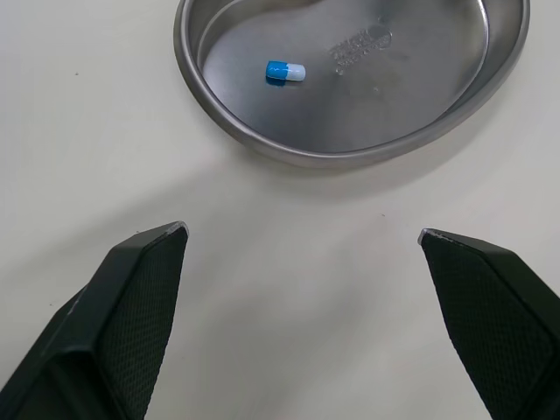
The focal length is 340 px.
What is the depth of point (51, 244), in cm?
14.1
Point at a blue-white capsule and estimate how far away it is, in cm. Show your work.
Location: (281, 70)
Endpoints: (267, 68), (305, 74)
Apparent size = √((305 − 267)² + (74 − 68)²) = 38 px
Physical size ≈ 1.9 cm
Distance from the camera = focal length × physical size ÷ apparent size = 340 × 1.9 ÷ 38 = 17.0 cm
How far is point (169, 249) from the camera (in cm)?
8.7
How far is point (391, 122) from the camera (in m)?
0.173
